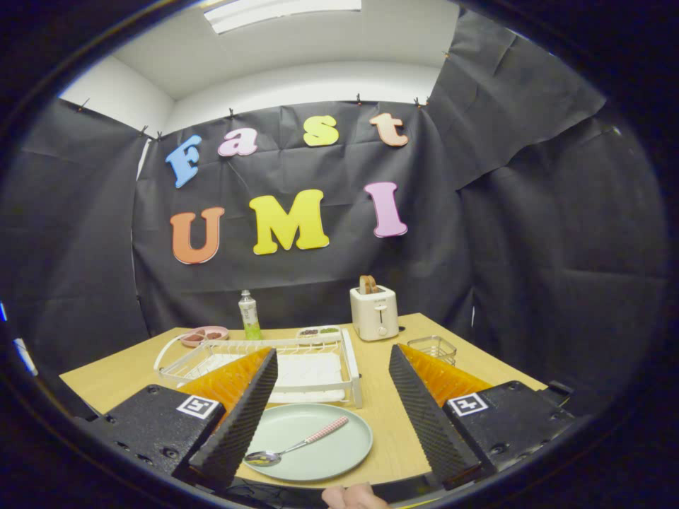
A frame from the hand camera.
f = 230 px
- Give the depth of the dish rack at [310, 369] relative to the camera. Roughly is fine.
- 475 mm
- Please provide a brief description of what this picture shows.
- A fisheye view from a two-jawed gripper shows a table holding a plate with a spoon, a white dish rack, a bottle, a toaster with bread and a wire basket, with colourful letters hung on a black backdrop behind it.
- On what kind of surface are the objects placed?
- The objects are placed on a light wood-coloured table.
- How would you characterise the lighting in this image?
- The scene is brightly and fairly evenly lit, with a ceiling light visible at the top.
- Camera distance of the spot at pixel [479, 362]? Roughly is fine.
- 377 mm
